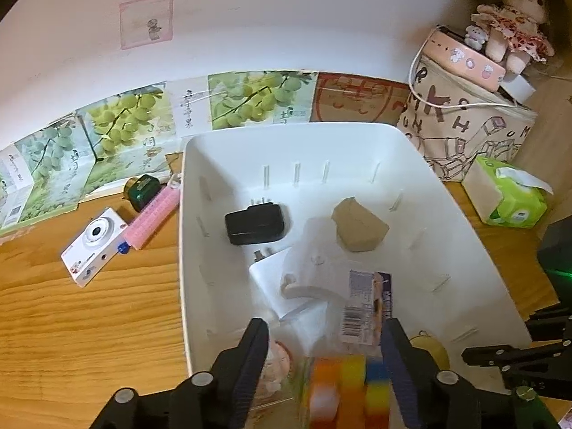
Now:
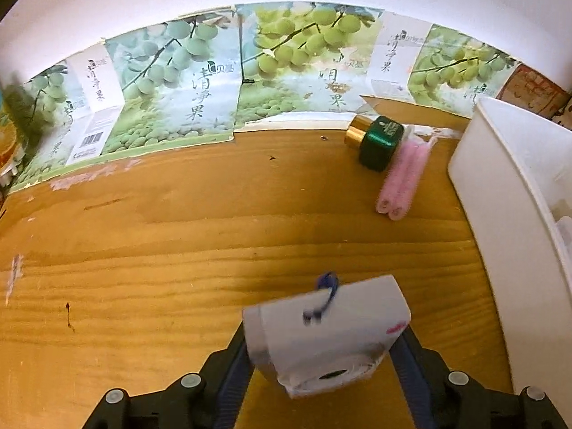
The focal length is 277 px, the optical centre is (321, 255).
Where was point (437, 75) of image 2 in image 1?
[237, 115]
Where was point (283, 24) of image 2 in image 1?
[107, 115]
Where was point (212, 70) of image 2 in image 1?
[76, 155]
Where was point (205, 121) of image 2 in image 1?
[67, 196]
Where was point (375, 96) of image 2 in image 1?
[177, 152]
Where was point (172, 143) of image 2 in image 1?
[49, 214]
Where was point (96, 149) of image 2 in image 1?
[17, 218]
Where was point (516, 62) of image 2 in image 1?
[312, 75]
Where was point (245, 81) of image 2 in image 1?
[97, 160]
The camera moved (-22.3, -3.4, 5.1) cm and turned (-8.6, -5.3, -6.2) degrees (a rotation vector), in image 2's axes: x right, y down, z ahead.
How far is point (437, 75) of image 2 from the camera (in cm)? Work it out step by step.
In image 1: (237, 115)
Lens distortion: too large to triangulate
Depth by eye ~ 28.9 cm
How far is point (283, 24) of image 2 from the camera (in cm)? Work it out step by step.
In image 1: (107, 115)
Lens distortion: too large to triangulate
Depth by eye ~ 21.4 cm
